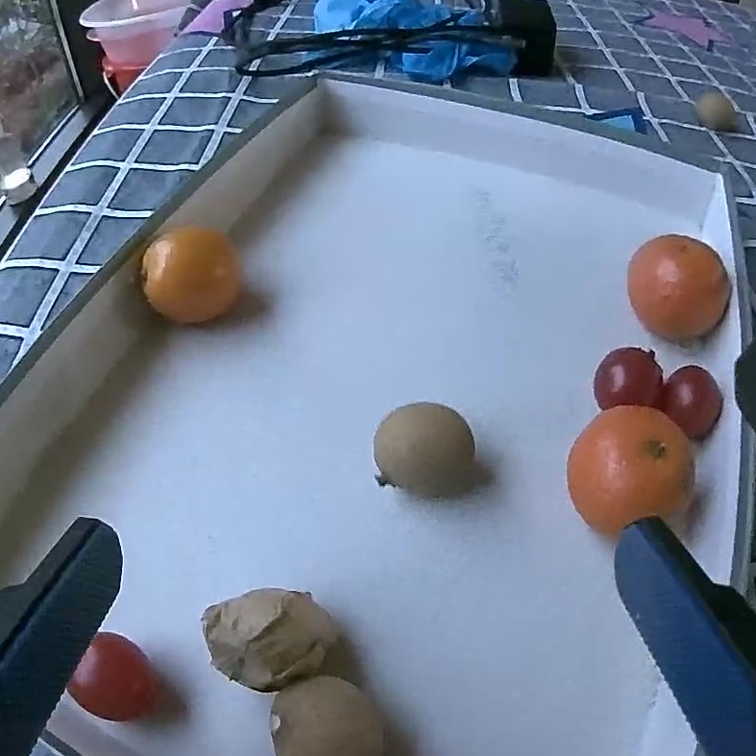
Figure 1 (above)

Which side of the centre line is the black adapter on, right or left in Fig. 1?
Right

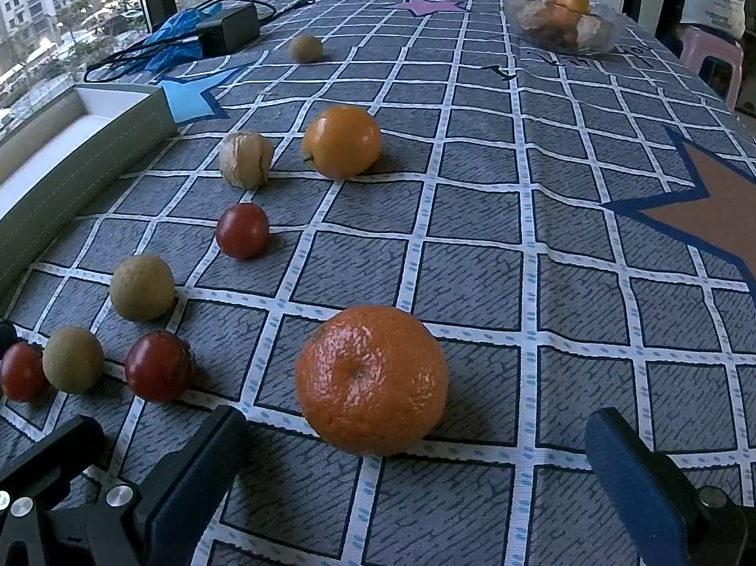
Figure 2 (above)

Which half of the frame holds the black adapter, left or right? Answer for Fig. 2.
Left

